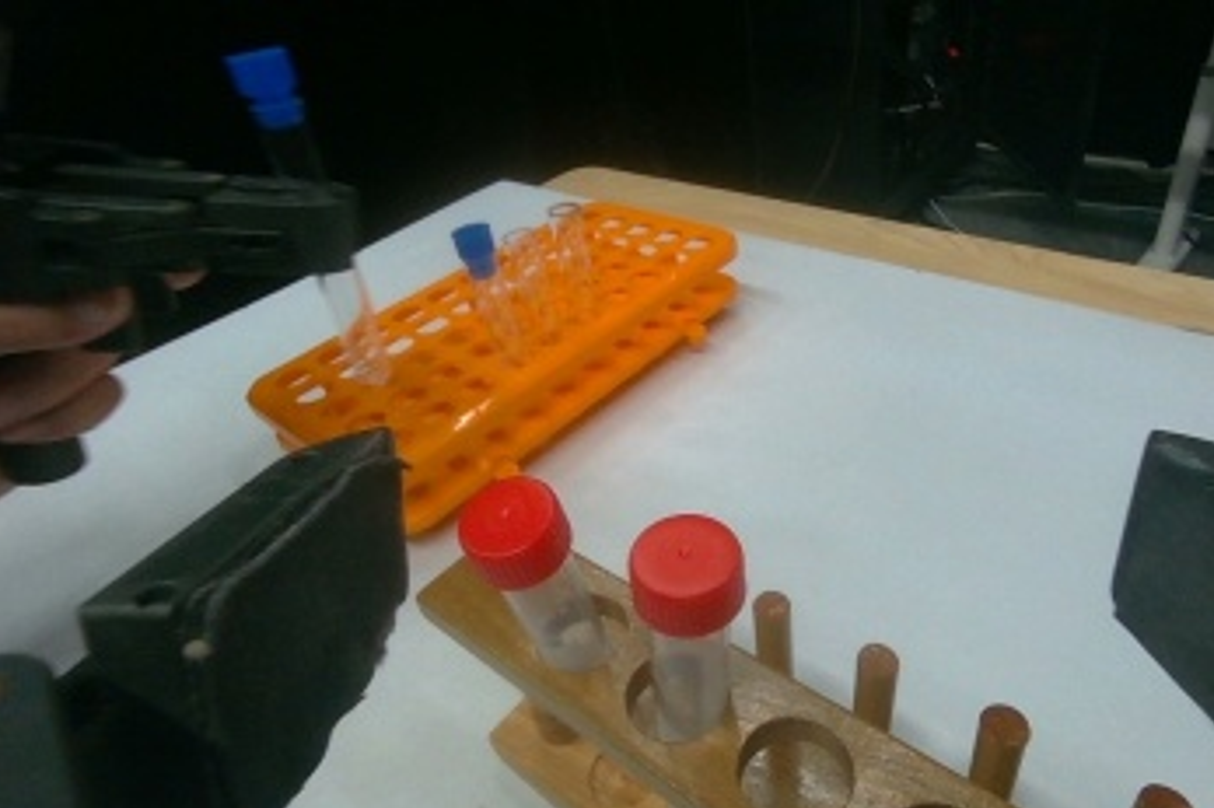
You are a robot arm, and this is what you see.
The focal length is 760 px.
Query: Is the blue cap @ (264, 71) farther from the camera than the orange rack @ (474, 407)? Answer farther if so, closer if not.
Result: closer
Query: to bring the orange rack @ (474, 407) to the wooden stand @ (802, 771), closer to camera or farther from camera?
Result: closer
Query: Quick check: is the blue cap @ (264, 71) too wide for fingers that open to 2 in?
Result: no
Query: I need the wooden stand @ (802, 771) at the orange rack @ (474, 407). Do I move it left or right in the picture?
Result: left
Query: Locate the orange rack @ (474, 407) first; is the blue cap @ (264, 71) on its left or right side in the image?
Result: left
Query: With respect to the picture, does the blue cap @ (264, 71) head down or up to reach the orange rack @ (474, 407)?
Result: down
Query: Considering only the image's vertical axis, to reach the blue cap @ (264, 71), which way does the wooden stand @ (802, 771) need to move?
Result: up
